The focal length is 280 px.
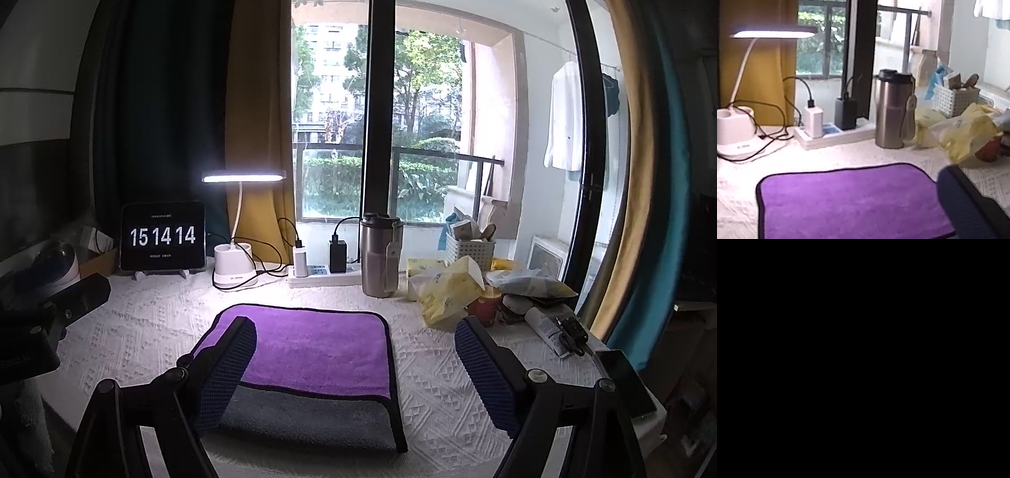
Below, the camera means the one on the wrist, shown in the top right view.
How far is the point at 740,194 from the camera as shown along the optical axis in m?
0.39

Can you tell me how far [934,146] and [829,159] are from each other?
0.24 meters

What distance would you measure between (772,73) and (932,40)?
85.22 inches

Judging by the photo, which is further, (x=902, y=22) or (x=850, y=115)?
(x=902, y=22)

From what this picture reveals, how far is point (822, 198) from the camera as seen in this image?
416mm

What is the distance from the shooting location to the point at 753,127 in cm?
55.7

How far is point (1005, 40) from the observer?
2224 millimetres

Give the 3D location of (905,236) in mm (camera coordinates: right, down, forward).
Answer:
(60, 156, 349)

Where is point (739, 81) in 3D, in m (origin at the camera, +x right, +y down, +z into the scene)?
(-0.254, -0.075, 0.531)

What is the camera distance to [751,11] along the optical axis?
0.49 meters

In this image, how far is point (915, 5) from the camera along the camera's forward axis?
2612 millimetres

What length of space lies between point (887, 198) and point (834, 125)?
27.1cm

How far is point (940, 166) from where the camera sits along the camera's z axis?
55.2cm

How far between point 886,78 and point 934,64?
6.600 ft

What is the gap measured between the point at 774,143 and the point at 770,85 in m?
0.13

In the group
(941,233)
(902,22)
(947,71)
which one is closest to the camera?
(941,233)

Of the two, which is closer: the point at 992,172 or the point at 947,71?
the point at 992,172

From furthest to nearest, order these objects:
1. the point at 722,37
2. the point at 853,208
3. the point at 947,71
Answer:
the point at 947,71
the point at 722,37
the point at 853,208

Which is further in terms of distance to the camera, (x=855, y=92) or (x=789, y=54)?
(x=855, y=92)

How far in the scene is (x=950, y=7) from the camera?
230.0 centimetres

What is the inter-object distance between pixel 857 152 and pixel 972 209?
0.51m

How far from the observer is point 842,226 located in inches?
14.22

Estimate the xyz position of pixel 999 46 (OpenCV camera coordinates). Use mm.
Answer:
(1332, -650, 2390)
